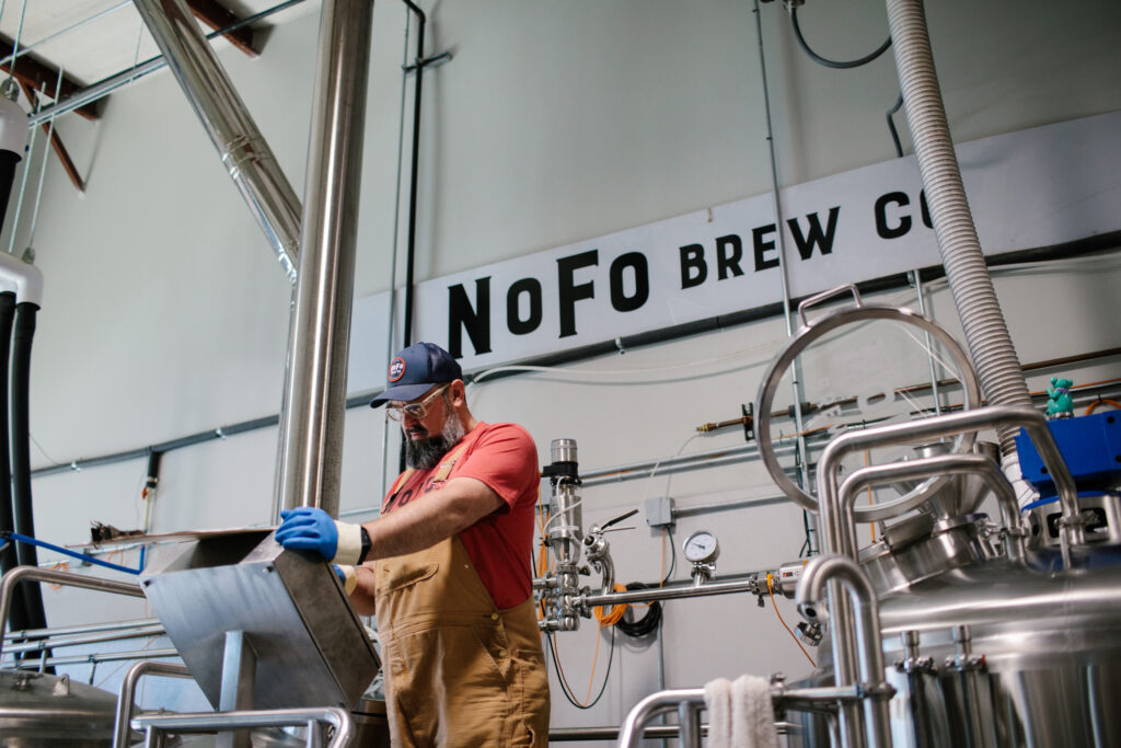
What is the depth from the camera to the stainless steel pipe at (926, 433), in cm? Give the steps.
Opposite edges: (816, 487), (1072, 478)
Physical size across the view: about 35.8 cm
Apparent size = sqrt((1072 - 816)^2 + (487 - 478)^2) = 256 px
Focal length: about 950 px
Depth = focal length * physical size / apparent size = 950 * 35.8 / 256 = 132.9 cm
